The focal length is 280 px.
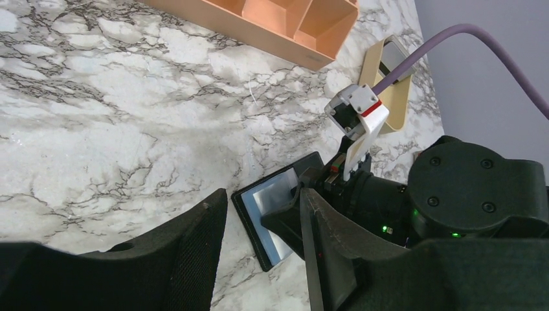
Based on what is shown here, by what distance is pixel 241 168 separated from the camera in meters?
0.346

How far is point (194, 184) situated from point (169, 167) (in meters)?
0.033

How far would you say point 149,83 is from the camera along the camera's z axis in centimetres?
29.7

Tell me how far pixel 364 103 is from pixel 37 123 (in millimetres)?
275

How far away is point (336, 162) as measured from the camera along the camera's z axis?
0.258 metres

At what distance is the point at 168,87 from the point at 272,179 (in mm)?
164

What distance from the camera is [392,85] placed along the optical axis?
576mm

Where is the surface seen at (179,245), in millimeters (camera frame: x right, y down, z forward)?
(-26, 23, 76)

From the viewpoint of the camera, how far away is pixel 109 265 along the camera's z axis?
0.142 ft

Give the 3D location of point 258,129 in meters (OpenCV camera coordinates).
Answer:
(-0.024, -0.039, 0.371)

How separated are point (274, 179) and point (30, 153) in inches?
9.61

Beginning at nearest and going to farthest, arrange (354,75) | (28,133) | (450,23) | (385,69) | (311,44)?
1. (28,133)
2. (311,44)
3. (354,75)
4. (385,69)
5. (450,23)

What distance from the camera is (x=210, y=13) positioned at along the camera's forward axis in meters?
0.323

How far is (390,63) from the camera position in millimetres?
541

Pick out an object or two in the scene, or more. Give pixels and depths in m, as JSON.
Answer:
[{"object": "card holder", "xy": [256, 223], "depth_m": 0.334}]

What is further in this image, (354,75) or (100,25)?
(354,75)

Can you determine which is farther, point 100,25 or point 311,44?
point 311,44

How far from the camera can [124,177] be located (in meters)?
0.268
